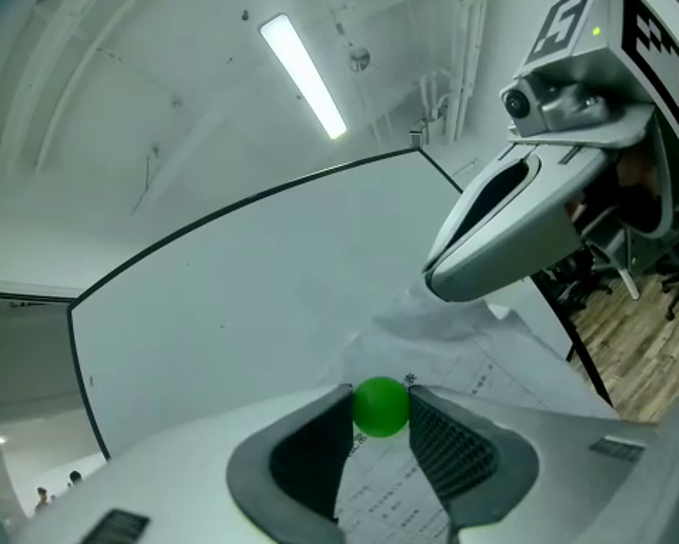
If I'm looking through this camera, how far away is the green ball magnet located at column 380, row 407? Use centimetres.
9.5
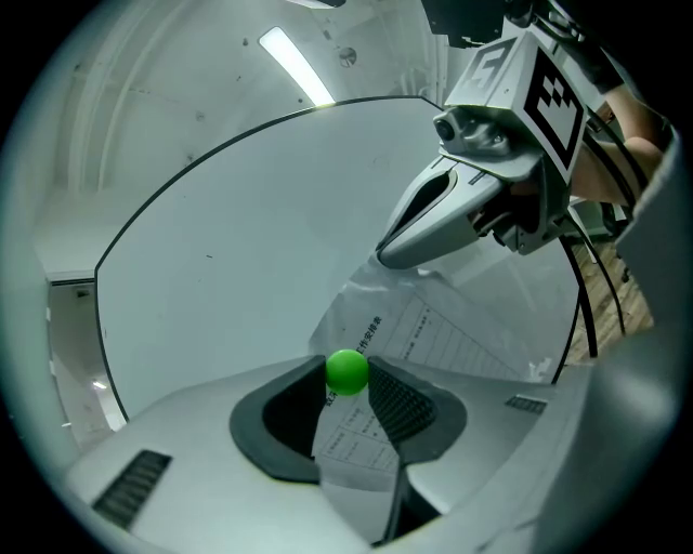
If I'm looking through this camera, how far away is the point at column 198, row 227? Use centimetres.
20.6
